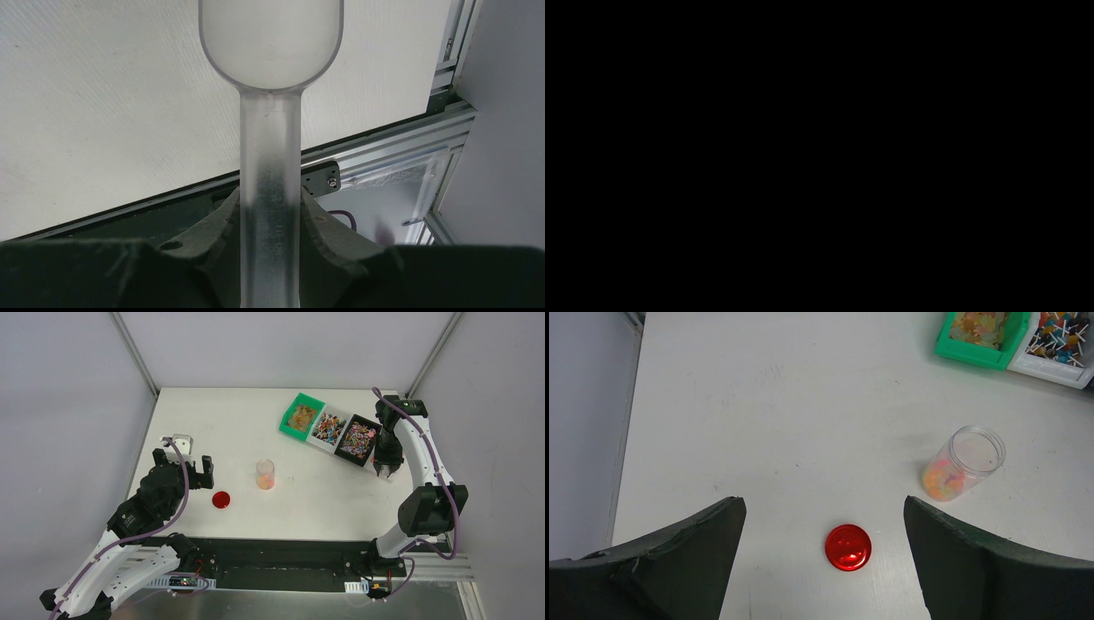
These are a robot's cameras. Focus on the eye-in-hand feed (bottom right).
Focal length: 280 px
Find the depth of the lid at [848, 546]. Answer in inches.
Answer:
15.2 inches
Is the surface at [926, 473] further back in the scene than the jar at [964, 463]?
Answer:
yep
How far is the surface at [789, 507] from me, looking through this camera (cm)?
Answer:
42.0 centimetres
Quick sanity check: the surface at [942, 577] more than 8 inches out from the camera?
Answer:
nope
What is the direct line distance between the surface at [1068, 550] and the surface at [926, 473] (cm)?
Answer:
21.8 centimetres
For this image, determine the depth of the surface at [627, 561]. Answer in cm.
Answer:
6.5 centimetres
